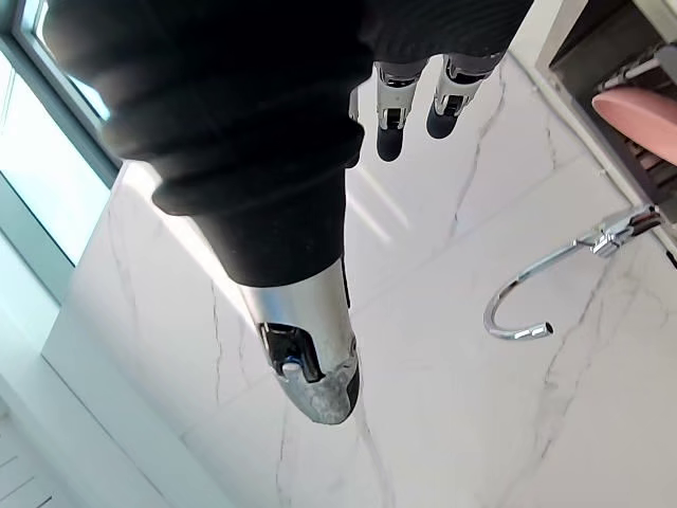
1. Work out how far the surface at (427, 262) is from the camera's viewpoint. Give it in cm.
approx. 57.9 cm
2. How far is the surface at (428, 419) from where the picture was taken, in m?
approx. 0.606 m
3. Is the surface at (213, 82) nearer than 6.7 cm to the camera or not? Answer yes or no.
yes
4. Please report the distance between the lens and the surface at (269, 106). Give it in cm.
approx. 4.6 cm
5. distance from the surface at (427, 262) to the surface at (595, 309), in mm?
approx. 258 mm
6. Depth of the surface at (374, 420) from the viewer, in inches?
approx. 25.1 in
